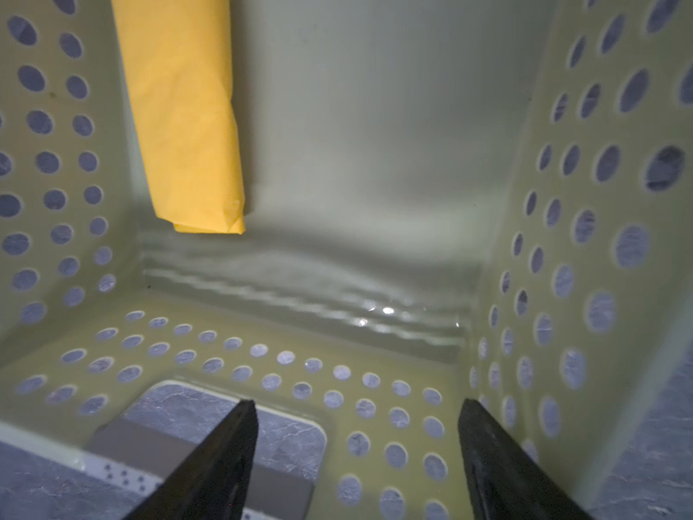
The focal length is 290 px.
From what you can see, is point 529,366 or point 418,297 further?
point 418,297

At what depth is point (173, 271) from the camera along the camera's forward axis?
178 mm

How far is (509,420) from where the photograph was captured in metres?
0.101

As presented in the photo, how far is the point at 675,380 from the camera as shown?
13.2 centimetres

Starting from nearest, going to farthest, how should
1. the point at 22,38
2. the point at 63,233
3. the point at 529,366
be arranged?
the point at 529,366, the point at 22,38, the point at 63,233

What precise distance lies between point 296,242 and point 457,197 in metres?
0.081

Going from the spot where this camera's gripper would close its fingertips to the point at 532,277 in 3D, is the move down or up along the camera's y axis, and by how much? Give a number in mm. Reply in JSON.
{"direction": "up", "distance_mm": 42}

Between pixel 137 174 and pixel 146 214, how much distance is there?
0.021m

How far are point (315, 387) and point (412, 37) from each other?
0.477 feet

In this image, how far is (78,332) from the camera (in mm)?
150

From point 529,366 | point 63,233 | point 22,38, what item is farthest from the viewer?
point 63,233

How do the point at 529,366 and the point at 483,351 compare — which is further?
the point at 483,351

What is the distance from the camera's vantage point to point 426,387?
144mm

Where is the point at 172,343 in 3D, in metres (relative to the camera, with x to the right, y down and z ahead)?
(-0.087, 0.039, 0.151)

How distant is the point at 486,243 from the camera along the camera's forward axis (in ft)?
0.428

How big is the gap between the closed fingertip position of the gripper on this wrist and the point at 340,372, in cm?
5.1

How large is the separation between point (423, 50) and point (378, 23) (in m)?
0.020

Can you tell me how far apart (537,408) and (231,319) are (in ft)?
0.489

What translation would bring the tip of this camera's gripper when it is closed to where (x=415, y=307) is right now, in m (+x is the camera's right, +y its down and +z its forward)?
(0.033, -0.025, 0.053)

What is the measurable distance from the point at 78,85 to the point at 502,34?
18.5cm

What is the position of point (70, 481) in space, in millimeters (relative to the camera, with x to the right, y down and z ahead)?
(-254, 191, 286)

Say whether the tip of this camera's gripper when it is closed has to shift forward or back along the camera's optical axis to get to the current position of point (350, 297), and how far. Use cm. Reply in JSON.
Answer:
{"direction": "forward", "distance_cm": 6.0}

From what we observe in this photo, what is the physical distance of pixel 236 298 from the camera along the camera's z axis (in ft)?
0.571

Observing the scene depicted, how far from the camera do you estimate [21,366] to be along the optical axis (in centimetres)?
13.1

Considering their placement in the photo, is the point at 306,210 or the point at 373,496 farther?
the point at 306,210

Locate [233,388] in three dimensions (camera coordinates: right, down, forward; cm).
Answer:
(-5.0, 5.3, 13.3)

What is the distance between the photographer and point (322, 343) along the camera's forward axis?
0.162 meters
